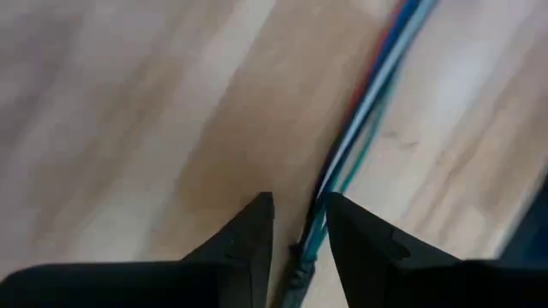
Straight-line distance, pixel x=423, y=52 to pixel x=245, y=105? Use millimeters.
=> 84mm
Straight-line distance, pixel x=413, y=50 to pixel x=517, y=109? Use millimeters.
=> 78mm
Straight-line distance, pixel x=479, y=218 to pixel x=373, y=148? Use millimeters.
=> 87mm
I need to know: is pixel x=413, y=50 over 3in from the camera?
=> Yes
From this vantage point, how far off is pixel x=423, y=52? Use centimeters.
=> 12.2cm
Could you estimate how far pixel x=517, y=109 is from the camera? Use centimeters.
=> 14.7cm
